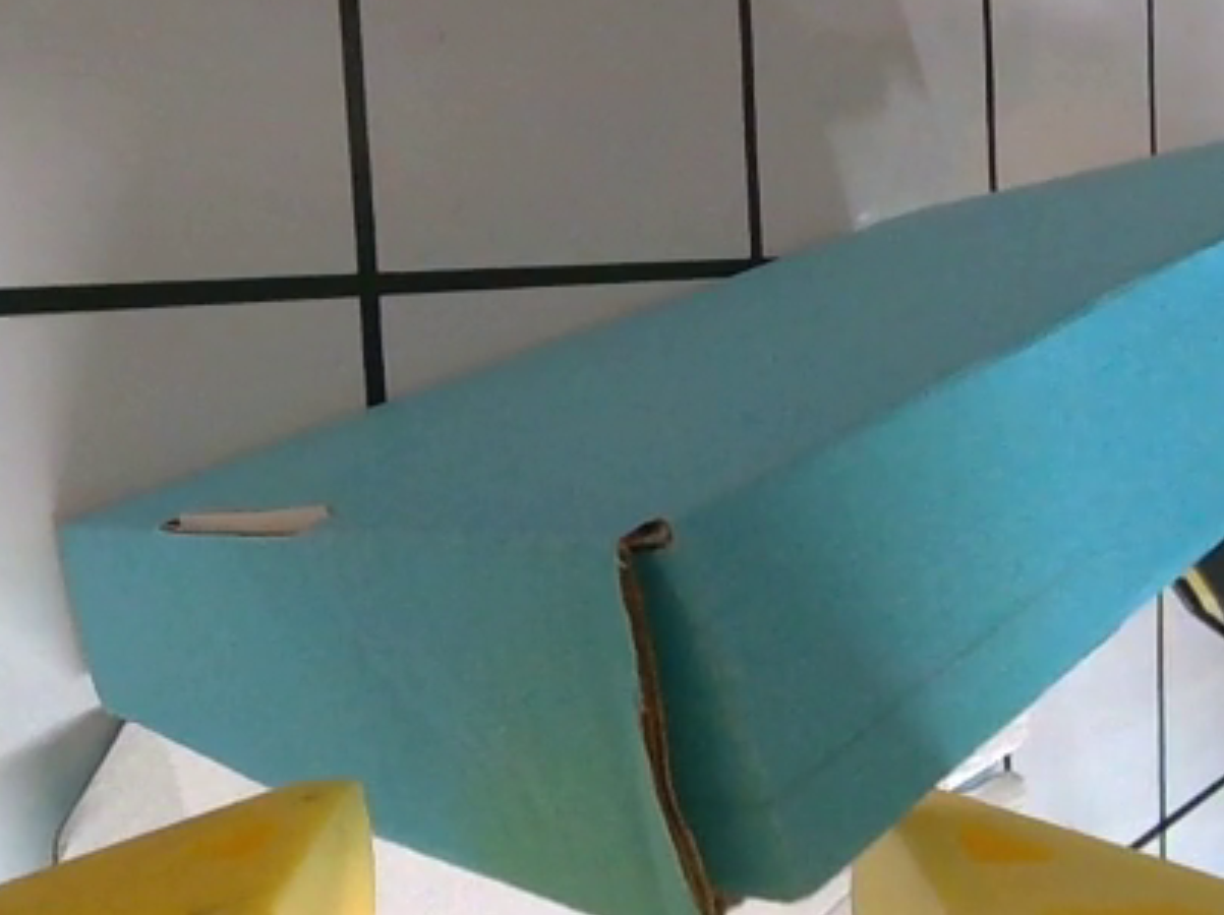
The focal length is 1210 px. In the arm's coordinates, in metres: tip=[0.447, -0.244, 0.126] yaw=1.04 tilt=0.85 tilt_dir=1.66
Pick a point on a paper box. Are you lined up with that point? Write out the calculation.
Paper box: at (645, 611)
Where the gripper would land if it went straight down: (463, 779)
Gap right in the picture ≈ -0.009 m, after correcting for the viewing angle (in raw pixels, the point is right of the landing spot)
Gap up in the picture ≈ 0.020 m
Picture right, in the arm's axes = (cos(yaw), sin(yaw)) = (cos(1.04), sin(1.04)) = (0.506, 0.862)
Picture up, in the arm's axes = (-sin(yaw), cos(yaw)) = (-0.862, 0.506)
Move = gap right × picture right + gap up × picture up = -0.009 × (0.506, 0.862) + 0.020 × (-0.862, 0.506) = (-0.022, 0.002) m
New position = tip + move = (0.447, -0.244) + (-0.022, 0.002) = (0.425, -0.242) m
Length of the move = √((-0.022)² + 0.002²) = 0.022 m
Lined up (within 0.02 m)? 0.022 ≥ 0.02, so no
